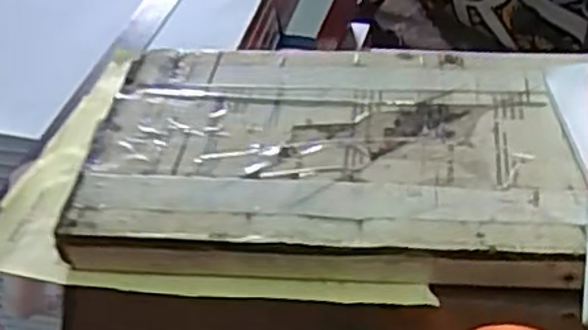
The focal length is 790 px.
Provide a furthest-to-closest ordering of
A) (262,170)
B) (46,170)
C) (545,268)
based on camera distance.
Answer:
(46,170)
(262,170)
(545,268)

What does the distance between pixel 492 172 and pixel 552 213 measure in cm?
2.5

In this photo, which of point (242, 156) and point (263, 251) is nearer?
point (263, 251)

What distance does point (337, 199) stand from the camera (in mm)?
258

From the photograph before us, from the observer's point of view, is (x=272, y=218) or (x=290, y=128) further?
(x=290, y=128)

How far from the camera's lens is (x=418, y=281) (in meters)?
0.248

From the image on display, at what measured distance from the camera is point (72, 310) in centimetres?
34.0

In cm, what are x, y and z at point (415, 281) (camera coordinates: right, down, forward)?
(3.9, 3.7, 24.8)

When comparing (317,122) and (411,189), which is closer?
(411,189)

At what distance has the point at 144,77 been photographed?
0.317 m

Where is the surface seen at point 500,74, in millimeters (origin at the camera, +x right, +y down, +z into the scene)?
(78, -34, 294)

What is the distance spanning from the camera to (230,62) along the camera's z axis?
0.320 metres

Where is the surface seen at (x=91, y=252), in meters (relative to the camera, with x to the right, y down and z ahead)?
(-0.066, 0.029, 0.263)

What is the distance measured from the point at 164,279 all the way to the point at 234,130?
0.197 feet

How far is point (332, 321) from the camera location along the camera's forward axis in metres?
0.290

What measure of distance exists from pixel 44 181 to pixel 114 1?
30.3 centimetres

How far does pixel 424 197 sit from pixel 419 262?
2.2 centimetres

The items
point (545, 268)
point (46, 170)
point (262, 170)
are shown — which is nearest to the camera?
point (545, 268)

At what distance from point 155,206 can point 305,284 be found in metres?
0.056

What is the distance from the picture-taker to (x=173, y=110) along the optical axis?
300 mm

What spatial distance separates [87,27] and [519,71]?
38.7cm

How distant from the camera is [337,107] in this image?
29.2cm

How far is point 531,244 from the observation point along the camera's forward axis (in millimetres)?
233
